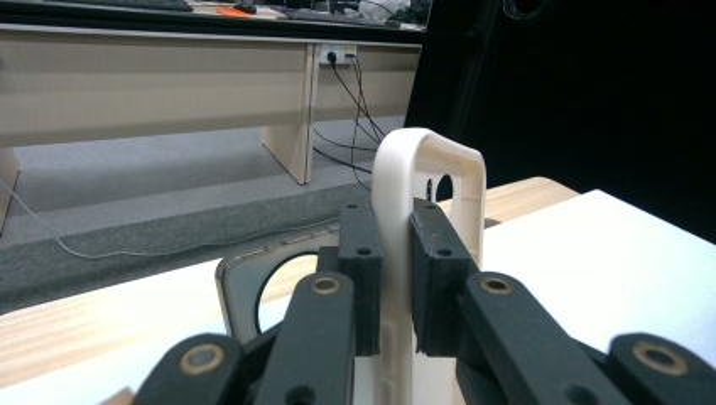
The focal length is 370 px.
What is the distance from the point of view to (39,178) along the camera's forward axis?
1626 mm

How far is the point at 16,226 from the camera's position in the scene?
134.7 cm

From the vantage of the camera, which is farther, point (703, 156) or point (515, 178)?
point (515, 178)

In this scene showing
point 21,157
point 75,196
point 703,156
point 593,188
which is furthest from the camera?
point 21,157

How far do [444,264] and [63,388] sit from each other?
29.5 centimetres

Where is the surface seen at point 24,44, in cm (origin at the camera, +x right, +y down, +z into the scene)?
(-98.6, -46.8, 107.9)

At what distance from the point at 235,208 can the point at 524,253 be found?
1382 millimetres

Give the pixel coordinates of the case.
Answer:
(439, 169)

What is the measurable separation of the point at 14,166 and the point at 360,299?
2.188 metres

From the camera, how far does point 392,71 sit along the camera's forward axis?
1.707 m

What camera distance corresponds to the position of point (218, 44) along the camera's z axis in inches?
51.95

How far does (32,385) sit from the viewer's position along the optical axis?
0.245 metres

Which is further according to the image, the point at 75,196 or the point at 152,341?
the point at 75,196

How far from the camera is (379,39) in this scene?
1174 millimetres

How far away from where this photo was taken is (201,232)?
144.9 cm

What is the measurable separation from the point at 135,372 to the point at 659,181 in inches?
50.07

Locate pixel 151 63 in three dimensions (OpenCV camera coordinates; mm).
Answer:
(-710, -480, 1250)

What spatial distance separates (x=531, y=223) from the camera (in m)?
0.499
